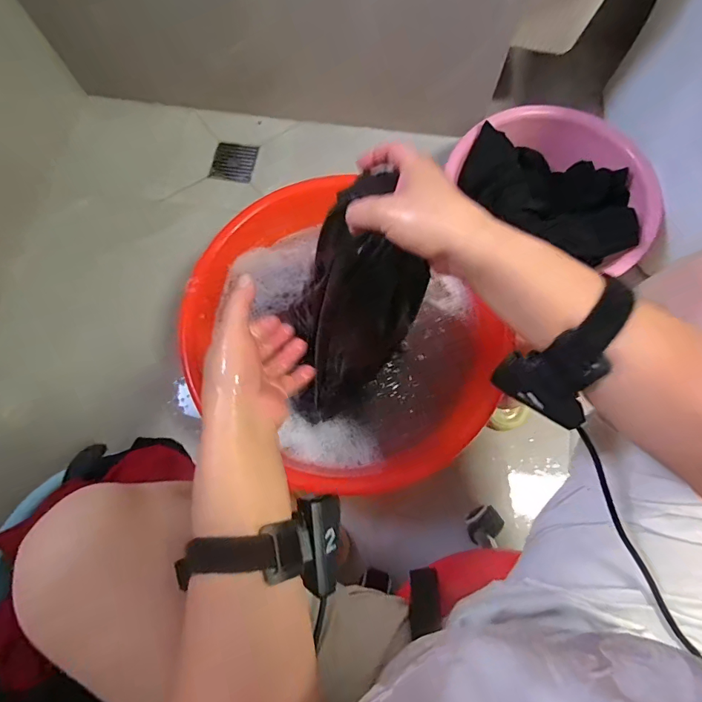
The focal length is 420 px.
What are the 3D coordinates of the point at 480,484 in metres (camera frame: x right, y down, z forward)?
(0.213, 0.220, 0.686)

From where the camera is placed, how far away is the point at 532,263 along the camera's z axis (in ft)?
0.886

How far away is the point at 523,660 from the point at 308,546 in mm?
156

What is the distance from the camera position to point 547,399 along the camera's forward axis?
313mm

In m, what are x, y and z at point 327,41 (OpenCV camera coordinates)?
(-0.046, -0.615, 0.829)

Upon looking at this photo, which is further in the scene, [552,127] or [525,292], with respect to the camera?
[552,127]

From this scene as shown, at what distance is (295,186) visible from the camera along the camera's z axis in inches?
25.18

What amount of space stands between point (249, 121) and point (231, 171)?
0.135 m

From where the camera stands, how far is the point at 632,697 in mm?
175

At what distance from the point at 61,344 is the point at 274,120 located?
65.9cm

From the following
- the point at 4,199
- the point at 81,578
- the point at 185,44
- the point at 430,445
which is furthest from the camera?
the point at 185,44

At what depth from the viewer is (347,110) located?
0.925 metres

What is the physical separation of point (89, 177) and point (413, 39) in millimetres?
686

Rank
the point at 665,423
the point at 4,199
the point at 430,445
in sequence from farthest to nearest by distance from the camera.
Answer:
the point at 4,199 > the point at 430,445 > the point at 665,423

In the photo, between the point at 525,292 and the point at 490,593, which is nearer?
the point at 525,292

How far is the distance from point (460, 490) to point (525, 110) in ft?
2.301

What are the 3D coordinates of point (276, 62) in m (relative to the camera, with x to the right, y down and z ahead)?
(-0.156, -0.605, 0.874)

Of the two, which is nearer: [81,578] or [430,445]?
[81,578]

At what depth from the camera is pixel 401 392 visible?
2.213 feet

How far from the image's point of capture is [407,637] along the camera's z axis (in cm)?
36.8

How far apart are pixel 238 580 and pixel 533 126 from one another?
88.3 centimetres

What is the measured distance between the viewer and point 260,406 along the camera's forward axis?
12.35 inches

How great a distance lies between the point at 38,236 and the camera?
0.779 m
